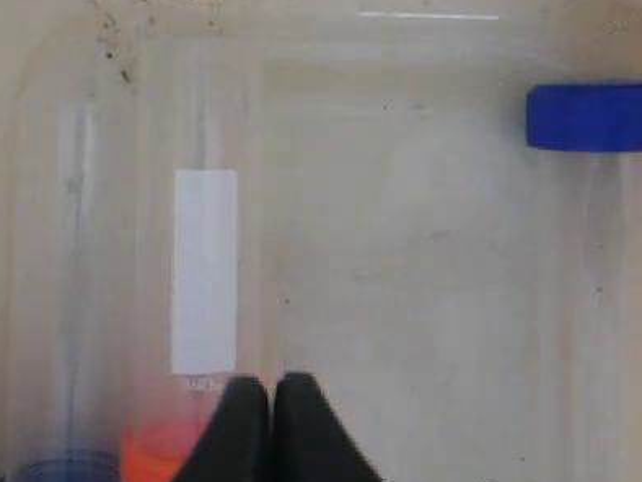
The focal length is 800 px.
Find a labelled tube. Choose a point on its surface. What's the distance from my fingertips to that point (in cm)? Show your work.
Where the fingertips would meet: pixel (271, 435), depth: about 12.0 cm
Labelled tube: pixel (206, 272), depth: about 20.0 cm
Forward = object depth - fingertip depth = 20.0 - 12.0 = 8.0 cm
Right of the fingertips: about -1.7 cm
Down from the fingertips: about -1.9 cm
Total distance = sqrt(forward^2 + right^2 + down^2) = sqrt(8.0^2 + (-1.7)^2 + (-1.9)^2) = 8.4 cm
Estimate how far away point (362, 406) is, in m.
0.201
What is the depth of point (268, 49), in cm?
19.1
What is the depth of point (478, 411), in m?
0.198
